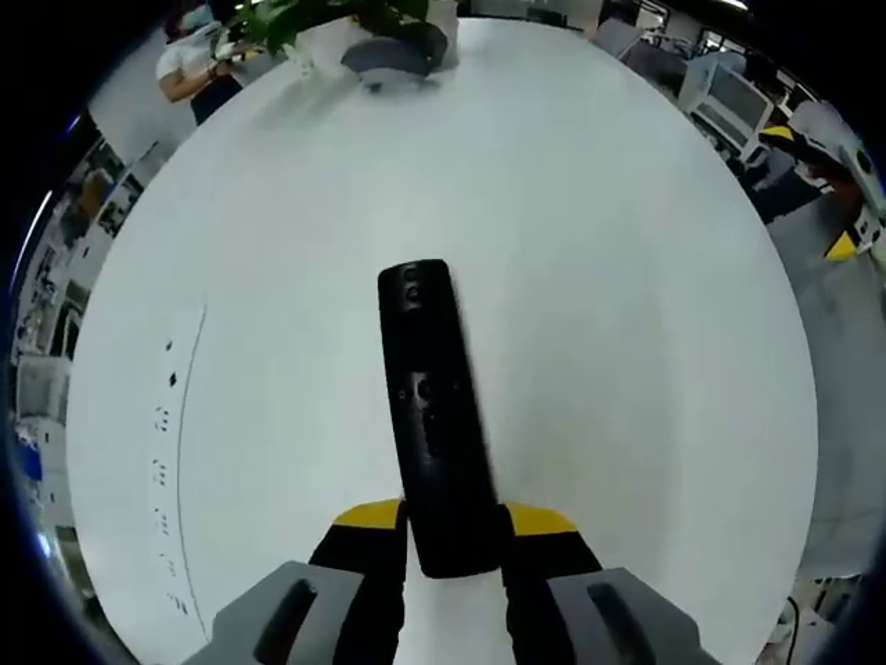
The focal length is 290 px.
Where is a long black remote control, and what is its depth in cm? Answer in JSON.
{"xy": [428, 416], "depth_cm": 11.2}
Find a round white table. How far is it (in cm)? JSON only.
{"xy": [623, 277], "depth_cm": 16.0}
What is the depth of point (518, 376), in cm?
14.5
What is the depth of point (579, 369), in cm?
14.5
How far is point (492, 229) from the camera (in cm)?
17.1
